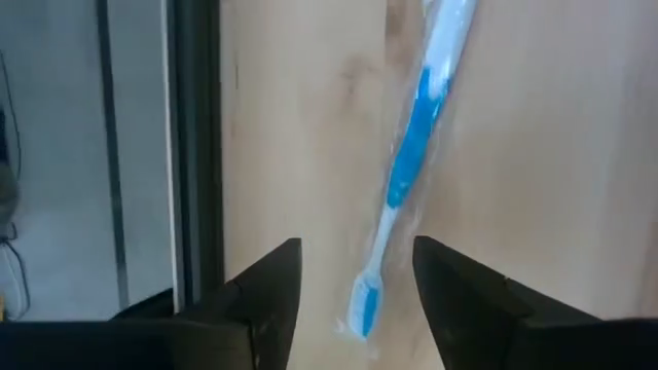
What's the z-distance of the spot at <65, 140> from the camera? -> About 157.4cm.
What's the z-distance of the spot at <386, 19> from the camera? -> About 14.8cm.
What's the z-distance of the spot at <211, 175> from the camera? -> About 19.3cm.
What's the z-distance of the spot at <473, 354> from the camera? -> About 7.2cm.
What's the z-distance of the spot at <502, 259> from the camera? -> About 14.1cm.
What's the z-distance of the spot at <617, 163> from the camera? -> About 12.1cm.
